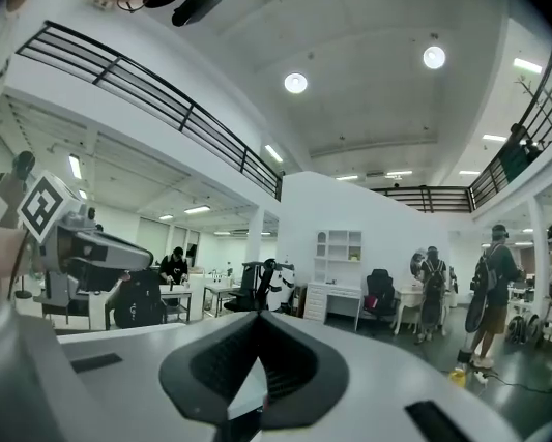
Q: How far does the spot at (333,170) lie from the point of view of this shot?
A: 7.72m.
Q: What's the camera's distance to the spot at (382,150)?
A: 5.71m.
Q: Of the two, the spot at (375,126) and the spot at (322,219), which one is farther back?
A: The spot at (375,126).
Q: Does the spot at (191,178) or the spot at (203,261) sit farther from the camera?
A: The spot at (203,261).
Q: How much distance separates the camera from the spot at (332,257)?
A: 3.19m.
